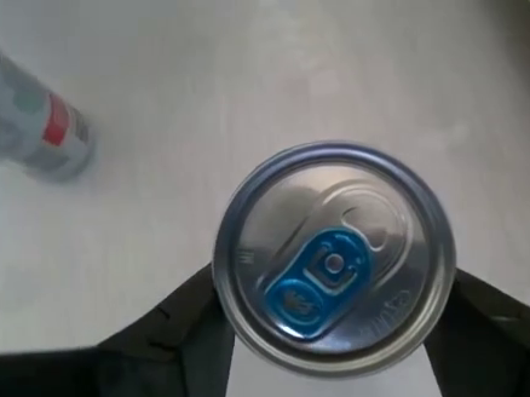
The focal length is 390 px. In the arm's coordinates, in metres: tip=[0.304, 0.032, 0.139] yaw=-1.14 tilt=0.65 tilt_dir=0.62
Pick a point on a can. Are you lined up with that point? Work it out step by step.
Can: at (334, 268)
Spot straight below the gripper: (328, 280)
Error right in the picture ≈ 0.003 m
Error up in the picture ≈ -0.001 m
Picture right, in the arm's axes = (cos(yaw), sin(yaw)) = (cos(-1.14), sin(-1.14)) = (0.418, -0.909)
Picture up, in the arm's axes = (-sin(yaw), cos(yaw)) = (0.909, 0.418)
Move = error right · picture right + error up · picture up = 0.003 · (0.418, -0.909) + (-0.001) · (0.909, 0.418) = (0.000, -0.003) m
Target = tip + move = (0.304, 0.032) + (0.000, -0.003) = (0.304, 0.029) m
Distance to move = √(0.000² + (-0.003)²) = 0.003 m
Lined up (within 0.02 m)? 0.003 < 0.02, so yes
